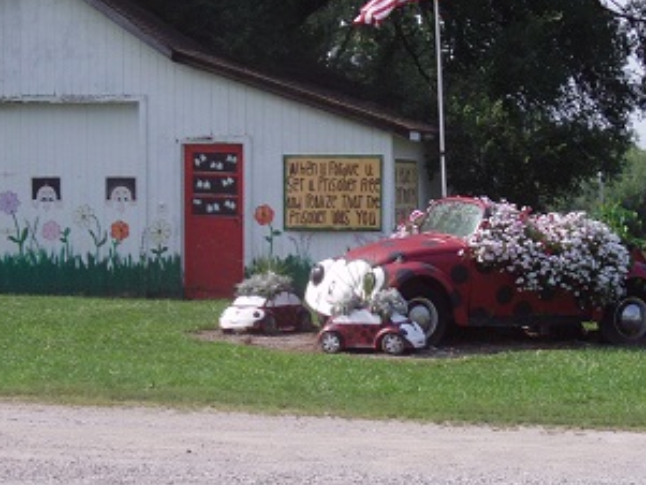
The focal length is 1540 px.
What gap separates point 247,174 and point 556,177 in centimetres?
794

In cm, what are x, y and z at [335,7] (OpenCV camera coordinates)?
(30, -547, 3579)

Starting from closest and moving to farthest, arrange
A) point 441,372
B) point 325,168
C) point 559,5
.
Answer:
point 441,372
point 325,168
point 559,5

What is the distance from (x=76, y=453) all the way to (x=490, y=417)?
13.2ft

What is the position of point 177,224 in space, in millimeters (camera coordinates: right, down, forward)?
(-2484, -310, 26130)

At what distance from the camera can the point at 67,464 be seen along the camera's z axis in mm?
11399

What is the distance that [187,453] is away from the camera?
1188cm

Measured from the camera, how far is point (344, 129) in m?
25.2

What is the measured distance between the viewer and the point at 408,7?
31923mm

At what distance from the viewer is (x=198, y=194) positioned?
2603 cm

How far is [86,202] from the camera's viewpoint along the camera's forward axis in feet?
86.9

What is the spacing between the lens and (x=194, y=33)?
2921 centimetres

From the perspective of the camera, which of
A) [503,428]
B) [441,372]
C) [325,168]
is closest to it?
[503,428]

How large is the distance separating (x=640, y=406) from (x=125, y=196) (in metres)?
13.5

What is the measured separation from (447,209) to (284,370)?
4423mm

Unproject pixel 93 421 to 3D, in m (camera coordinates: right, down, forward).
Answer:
(-2.01, 1.57, 13.43)

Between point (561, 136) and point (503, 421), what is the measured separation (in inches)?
682

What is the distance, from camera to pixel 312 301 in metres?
19.2

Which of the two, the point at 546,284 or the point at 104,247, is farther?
the point at 104,247

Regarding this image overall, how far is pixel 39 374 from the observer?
16.2 meters

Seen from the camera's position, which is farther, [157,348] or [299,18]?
[299,18]

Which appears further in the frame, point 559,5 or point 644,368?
point 559,5

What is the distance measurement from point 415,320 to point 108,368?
4.05m
